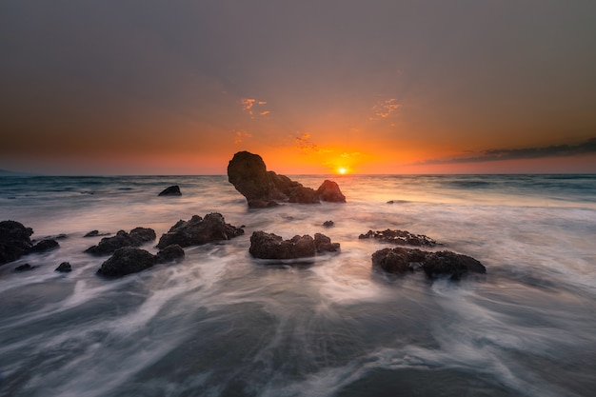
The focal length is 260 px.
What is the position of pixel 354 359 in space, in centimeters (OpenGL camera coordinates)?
(74, -209, -336)

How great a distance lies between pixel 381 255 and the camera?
6.66 m

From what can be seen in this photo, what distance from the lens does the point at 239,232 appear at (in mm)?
10312

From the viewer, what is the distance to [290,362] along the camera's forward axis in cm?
333

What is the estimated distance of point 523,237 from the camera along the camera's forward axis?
986 cm

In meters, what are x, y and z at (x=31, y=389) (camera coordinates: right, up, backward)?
(-3.07, -2.20, -2.98)

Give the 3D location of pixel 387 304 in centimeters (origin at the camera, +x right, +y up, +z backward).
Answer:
(162, -192, -470)

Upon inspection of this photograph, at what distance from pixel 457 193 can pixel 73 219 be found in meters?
36.8

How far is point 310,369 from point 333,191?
19.1m

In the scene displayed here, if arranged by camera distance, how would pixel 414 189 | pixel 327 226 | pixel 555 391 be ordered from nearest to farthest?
pixel 555 391
pixel 327 226
pixel 414 189

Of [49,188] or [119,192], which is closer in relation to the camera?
[119,192]

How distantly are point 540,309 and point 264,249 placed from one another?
19.4 feet

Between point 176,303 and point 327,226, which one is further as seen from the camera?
point 327,226

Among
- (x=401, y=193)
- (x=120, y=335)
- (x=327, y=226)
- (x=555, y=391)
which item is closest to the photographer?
(x=555, y=391)

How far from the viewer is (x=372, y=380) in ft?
9.95

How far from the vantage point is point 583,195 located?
26.2m

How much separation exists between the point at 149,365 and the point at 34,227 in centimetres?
1421

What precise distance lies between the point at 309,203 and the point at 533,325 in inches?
649

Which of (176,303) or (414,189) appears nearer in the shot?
(176,303)

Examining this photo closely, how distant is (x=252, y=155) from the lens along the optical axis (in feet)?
66.0

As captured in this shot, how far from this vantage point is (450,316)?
4.32 metres

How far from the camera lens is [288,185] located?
943 inches

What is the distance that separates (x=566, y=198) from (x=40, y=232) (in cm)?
3863
